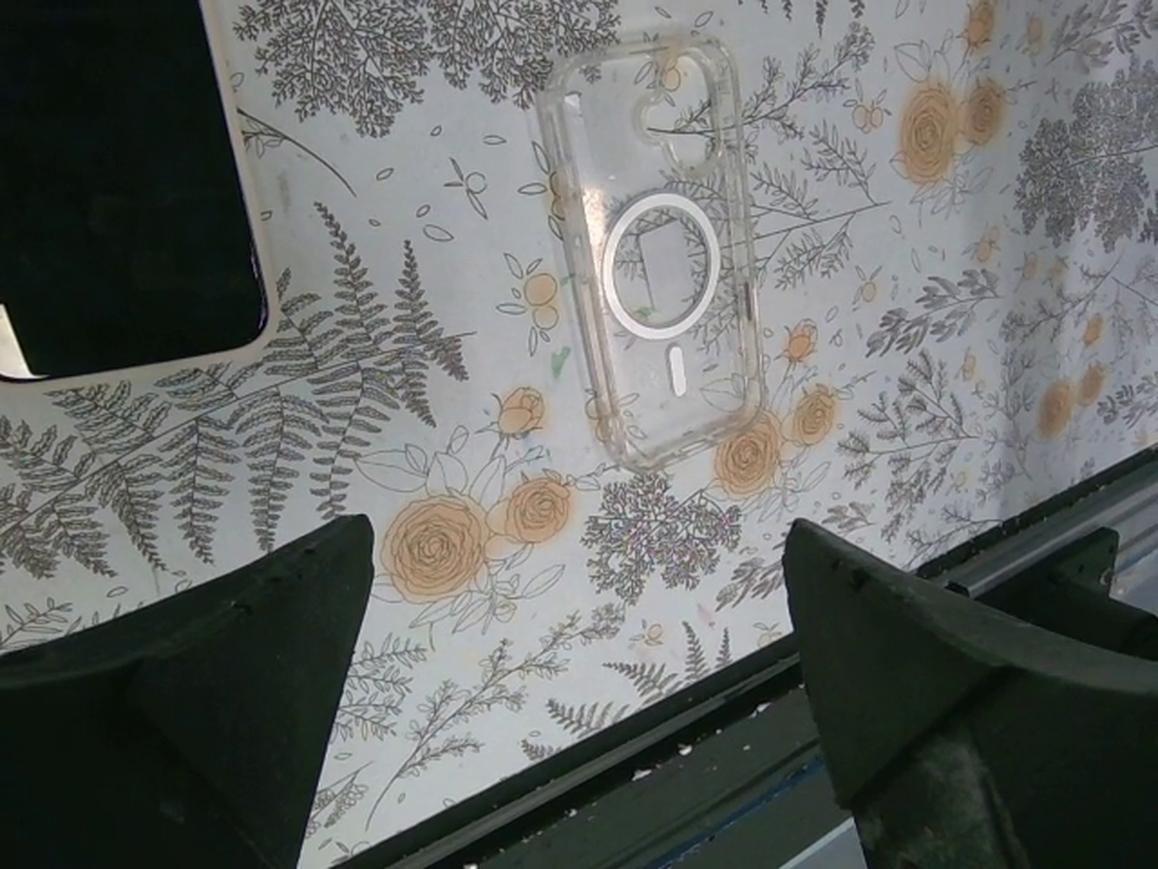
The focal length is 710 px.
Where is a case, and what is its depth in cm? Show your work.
Pixel: (641, 118)
Opposite edges: (630, 43), (694, 449)
Apparent size = sqrt((694 - 630)**2 + (449 - 43)**2) = 411 px
Real size ~ 15.5 cm
Distance = focal length * real size / apparent size = 710 * 15.5 / 411 = 26.8 cm
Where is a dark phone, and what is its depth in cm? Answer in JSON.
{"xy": [127, 243], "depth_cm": 17.6}
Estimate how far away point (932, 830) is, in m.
0.085
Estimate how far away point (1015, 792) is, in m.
0.069
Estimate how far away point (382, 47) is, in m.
0.205
